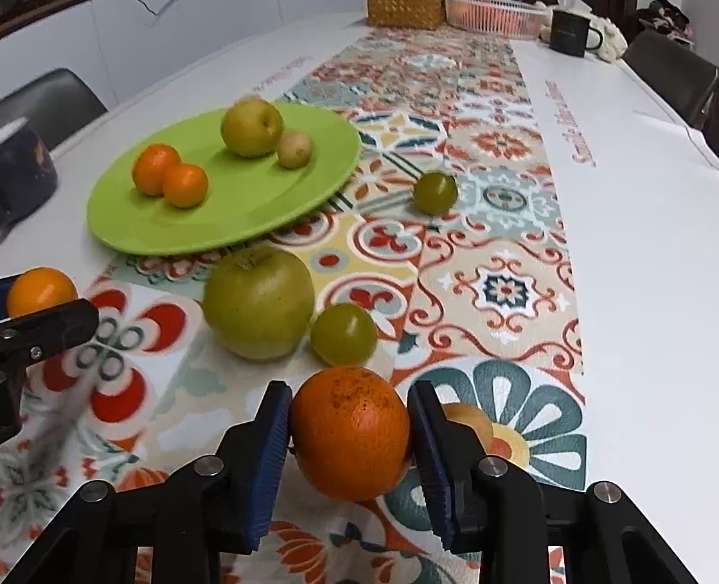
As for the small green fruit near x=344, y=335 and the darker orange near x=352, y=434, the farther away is the small green fruit.
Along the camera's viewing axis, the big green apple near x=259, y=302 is 15.1 cm out.
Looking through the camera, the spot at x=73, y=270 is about 22.9 cm away.
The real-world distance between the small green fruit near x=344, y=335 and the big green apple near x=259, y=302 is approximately 3.7 cm.
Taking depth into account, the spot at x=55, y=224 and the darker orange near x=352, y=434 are 33.4 cm apart.
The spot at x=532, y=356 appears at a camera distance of 17.6 cm.
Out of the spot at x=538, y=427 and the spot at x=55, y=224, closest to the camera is the spot at x=538, y=427.
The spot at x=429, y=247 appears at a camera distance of 22.9 cm.
